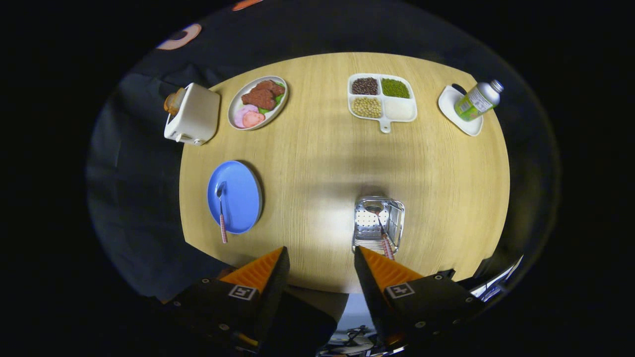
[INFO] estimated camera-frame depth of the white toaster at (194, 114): 0.321 metres
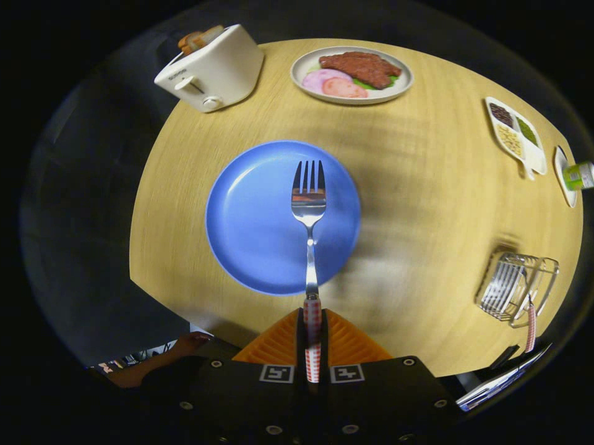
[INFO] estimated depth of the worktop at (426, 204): 0.217 metres
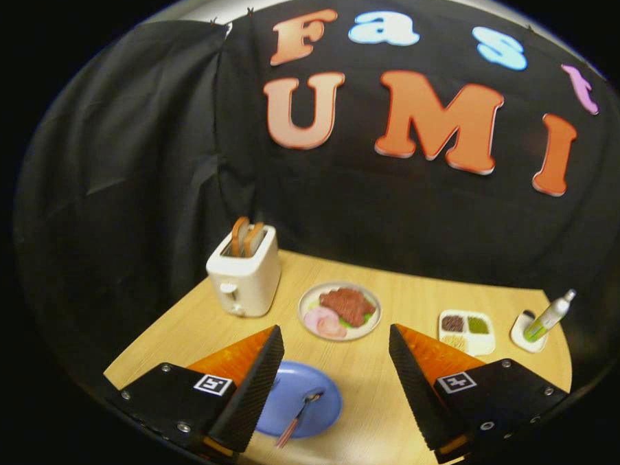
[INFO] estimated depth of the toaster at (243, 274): 0.394 metres
